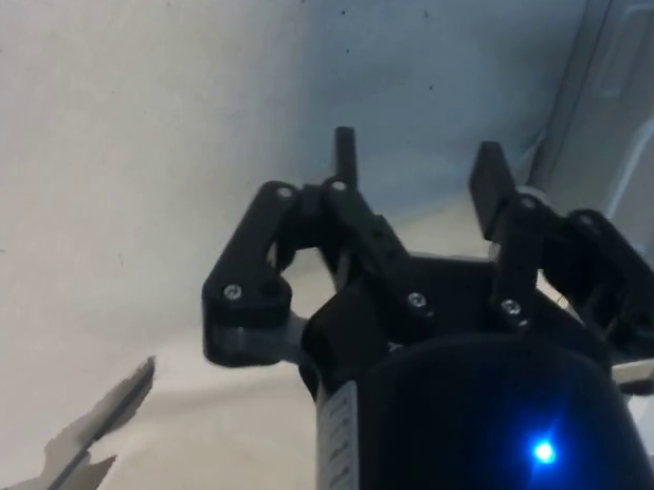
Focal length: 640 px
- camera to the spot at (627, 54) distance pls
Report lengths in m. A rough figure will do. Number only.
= 0.47
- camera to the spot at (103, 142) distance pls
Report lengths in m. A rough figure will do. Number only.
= 0.40
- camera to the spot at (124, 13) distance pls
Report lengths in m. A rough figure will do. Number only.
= 0.36
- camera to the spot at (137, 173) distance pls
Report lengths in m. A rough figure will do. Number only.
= 0.42
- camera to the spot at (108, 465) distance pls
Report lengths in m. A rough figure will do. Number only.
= 0.54
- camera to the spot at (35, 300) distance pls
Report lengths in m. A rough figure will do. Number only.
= 0.44
